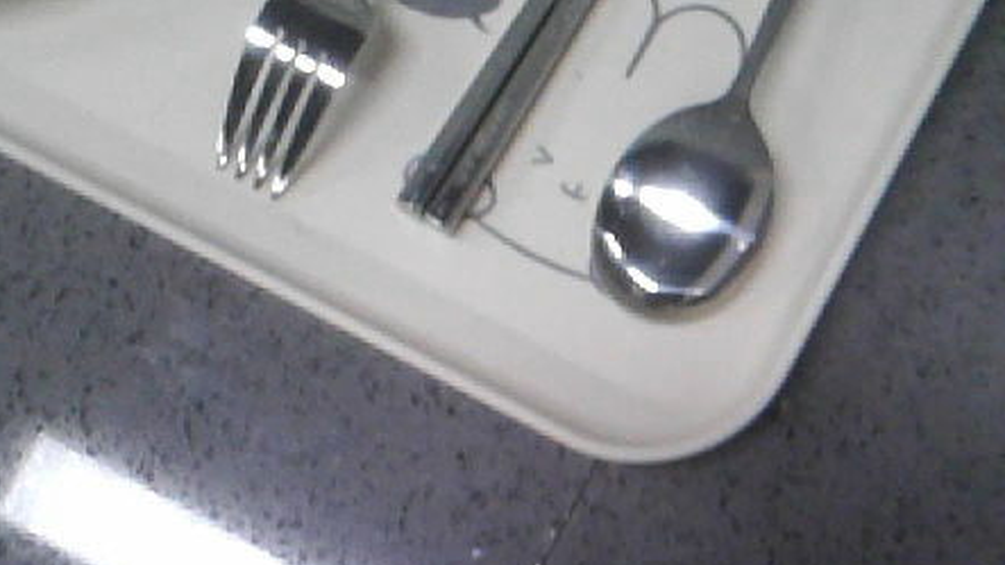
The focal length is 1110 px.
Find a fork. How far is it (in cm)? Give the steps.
Location: (311, 26)
Edge pixels: (258, 13), (353, 57)
Apparent span = √((353 - 258)² + (57 - 13)²) = 105 px
Physical span ≈ 2.3 cm
Depth = focal length · physical span / apparent span = 1110 · 2.3 / 105 = 24.3 cm
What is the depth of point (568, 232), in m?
0.252
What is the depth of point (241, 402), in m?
0.251
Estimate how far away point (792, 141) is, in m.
0.252
